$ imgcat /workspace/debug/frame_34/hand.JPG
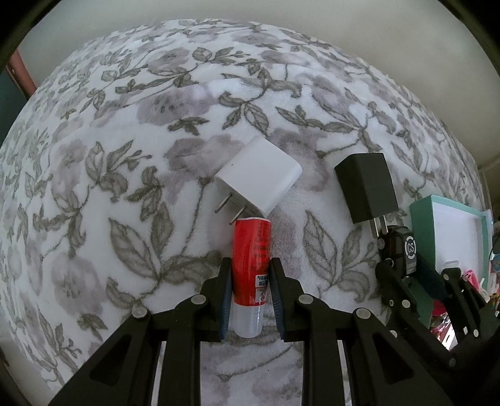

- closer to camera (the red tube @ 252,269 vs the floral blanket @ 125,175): The red tube.
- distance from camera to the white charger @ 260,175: 0.114 metres.
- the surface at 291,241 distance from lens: 0.131 metres.
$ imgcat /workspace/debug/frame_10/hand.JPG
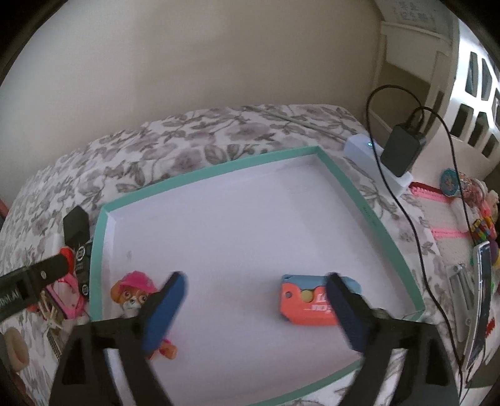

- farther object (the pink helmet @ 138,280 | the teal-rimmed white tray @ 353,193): The teal-rimmed white tray.
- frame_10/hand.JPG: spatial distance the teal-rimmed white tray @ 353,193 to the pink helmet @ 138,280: 0.224 metres.
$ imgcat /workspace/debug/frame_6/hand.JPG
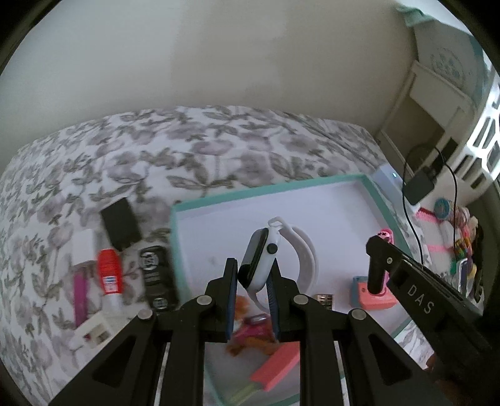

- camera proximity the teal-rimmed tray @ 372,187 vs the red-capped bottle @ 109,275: The red-capped bottle.
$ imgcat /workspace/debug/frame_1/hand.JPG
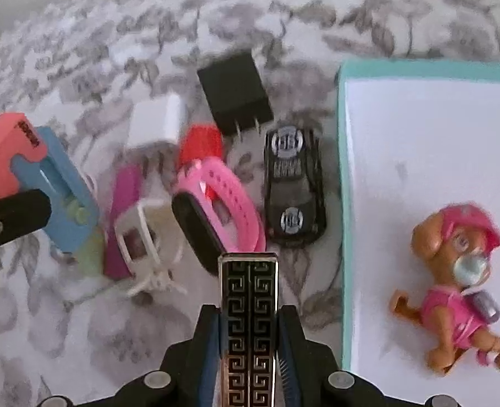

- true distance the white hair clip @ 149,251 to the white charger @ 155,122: 0.100 metres.
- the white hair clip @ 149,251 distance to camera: 0.156 metres.
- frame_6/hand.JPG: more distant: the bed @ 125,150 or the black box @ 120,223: The bed.
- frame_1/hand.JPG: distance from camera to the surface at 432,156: 0.182 metres.
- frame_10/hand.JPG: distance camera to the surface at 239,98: 0.393 metres.
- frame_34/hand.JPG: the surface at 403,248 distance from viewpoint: 0.115 metres.
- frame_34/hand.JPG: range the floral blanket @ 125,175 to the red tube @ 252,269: 0.123 metres.
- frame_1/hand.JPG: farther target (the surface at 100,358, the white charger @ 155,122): The white charger @ 155,122.
